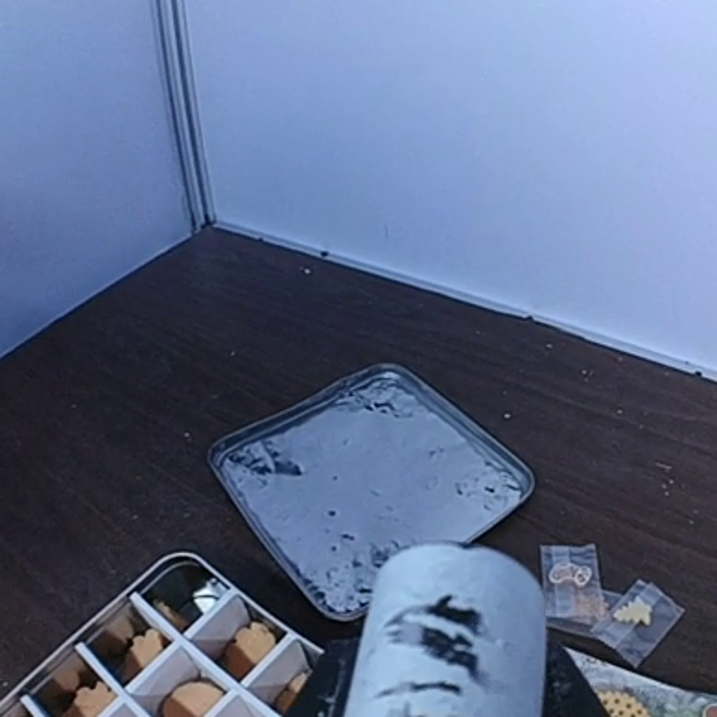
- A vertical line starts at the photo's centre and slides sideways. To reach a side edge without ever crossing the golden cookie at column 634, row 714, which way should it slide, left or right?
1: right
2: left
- 2: left
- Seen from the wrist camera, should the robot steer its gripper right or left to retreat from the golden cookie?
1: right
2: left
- 2: left
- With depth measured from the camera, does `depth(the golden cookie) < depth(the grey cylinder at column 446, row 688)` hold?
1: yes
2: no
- 2: no
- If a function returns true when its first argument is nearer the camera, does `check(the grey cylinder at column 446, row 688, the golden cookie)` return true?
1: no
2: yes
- 2: yes
